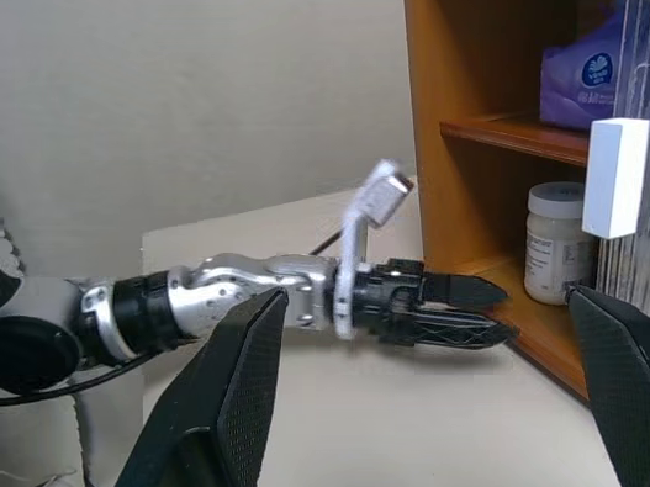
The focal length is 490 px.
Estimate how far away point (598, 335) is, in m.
0.096
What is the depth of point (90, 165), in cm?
87.8
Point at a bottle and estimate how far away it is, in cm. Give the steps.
Location: (560, 250)
Edge pixels: (557, 304), (562, 183)
Span in pixels = sqrt((562 - 557)^2 + (304 - 183)^2) = 121 px
True span ≈ 9.4 cm
Depth = focal length * true span / span in pixels = 490 * 9.4 / 121 = 38.1 cm
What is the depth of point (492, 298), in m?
0.371
